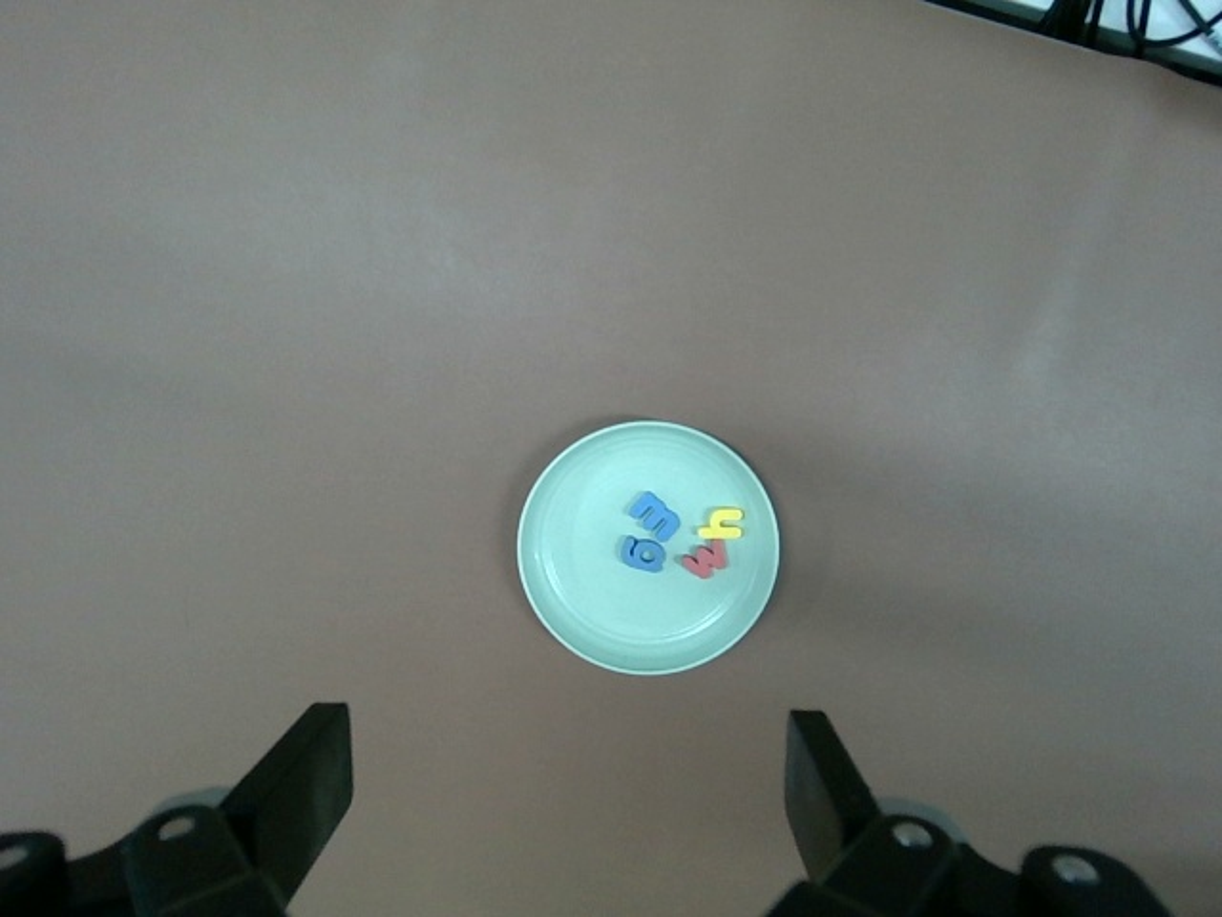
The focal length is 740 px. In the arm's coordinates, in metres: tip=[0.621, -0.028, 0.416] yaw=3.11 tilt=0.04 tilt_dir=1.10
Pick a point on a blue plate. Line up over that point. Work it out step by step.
Blue plate: pixel (617, 511)
Where the gripper would land: (613, 480)
Gap right in the picture ≈ 0.003 m
Gap up in the picture ≈ -0.025 m
Picture right, in the arm's axes = (cos(yaw), sin(yaw)) = (cos(3.11), sin(3.11)) = (-1.000, 0.032)
Picture up, in the arm's axes = (-sin(yaw), cos(yaw)) = (-0.032, -1.000)
Move = gap right * picture right + gap up * picture up = 0.003 * (-1.000, 0.032) + (-0.025) * (-0.032, -1.000) = (-0.002, 0.025) m
Goal = tip + move = (0.621, -0.028) + (-0.002, 0.025) = (0.619, -0.003) m
Distance to move = sqrt((-0.002)^2 + 0.025^2) = 0.025 m
Lined up already (within 0.02 m)? 0.025 >= 0.02, so no
